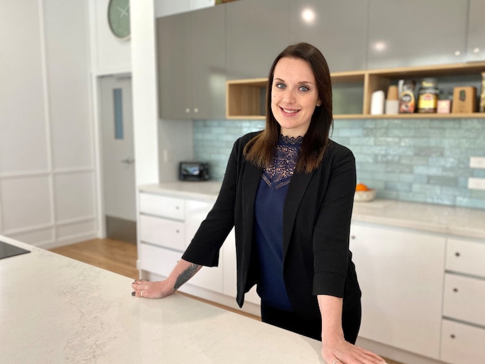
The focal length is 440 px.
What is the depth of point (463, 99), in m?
2.65
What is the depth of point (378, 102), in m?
2.87
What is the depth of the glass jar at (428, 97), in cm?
275.8
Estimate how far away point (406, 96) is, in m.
2.80
